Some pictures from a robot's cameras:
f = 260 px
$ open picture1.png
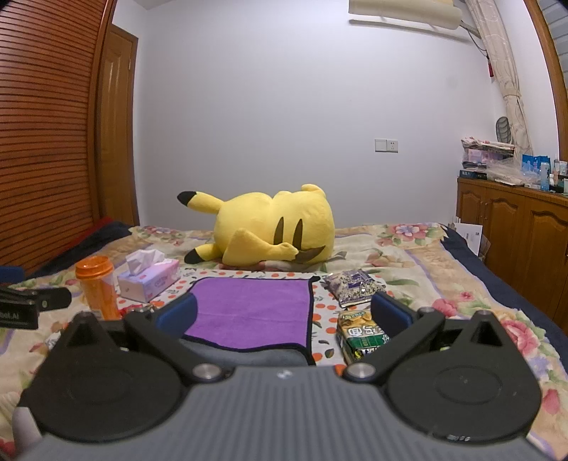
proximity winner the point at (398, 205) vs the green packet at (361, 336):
the green packet at (361, 336)
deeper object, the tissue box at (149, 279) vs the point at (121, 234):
the point at (121, 234)
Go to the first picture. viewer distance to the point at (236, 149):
183 cm
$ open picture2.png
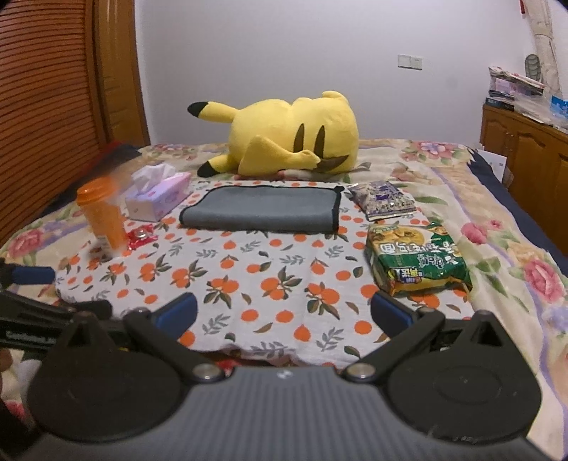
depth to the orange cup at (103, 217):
37 cm
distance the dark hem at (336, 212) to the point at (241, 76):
159 cm
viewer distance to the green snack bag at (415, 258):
32 cm
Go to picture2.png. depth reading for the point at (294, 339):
27 cm
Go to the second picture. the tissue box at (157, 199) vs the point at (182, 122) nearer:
the tissue box at (157, 199)
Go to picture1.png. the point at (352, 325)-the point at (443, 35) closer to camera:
the point at (352, 325)
